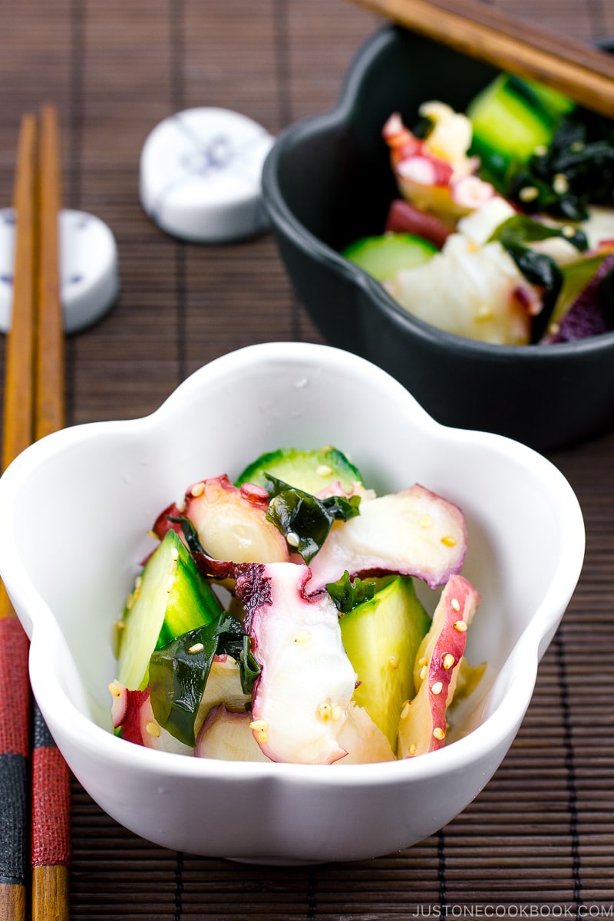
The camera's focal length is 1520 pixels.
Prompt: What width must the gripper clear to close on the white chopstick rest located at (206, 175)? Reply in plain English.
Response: 3.8 centimeters or so.

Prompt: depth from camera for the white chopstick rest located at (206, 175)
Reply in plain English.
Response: Its depth is about 42.6 centimeters.

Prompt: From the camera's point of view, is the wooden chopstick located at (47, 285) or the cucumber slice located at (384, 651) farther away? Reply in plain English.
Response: The wooden chopstick is further.

